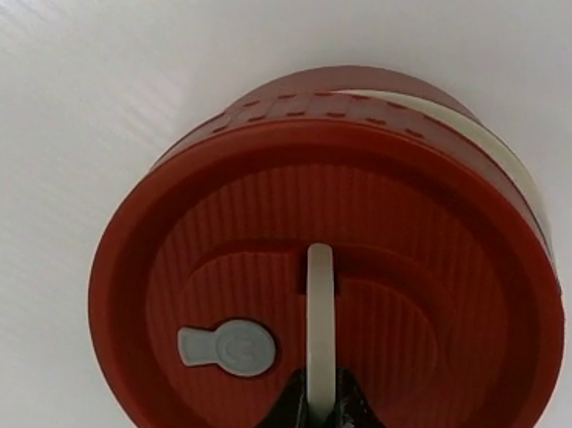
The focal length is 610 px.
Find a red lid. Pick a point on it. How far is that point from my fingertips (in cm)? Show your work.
Where the fingertips would meet: at (320, 381), depth ≈ 14.9 cm
Red lid: at (447, 300), depth ≈ 14.2 cm
Ahead = object depth - fingertip depth = 14.2 - 14.9 = -0.7 cm
Right of the fingertips ≈ 3.0 cm
Down from the fingertips ≈ -2.0 cm
Distance = sqrt(ahead^2 + right^2 + down^2) = sqrt((-0.7)^2 + 3.0^2 + (-2.0)^2) = 3.7 cm
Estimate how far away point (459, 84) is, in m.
0.181
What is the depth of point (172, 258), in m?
0.141
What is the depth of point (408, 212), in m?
0.131
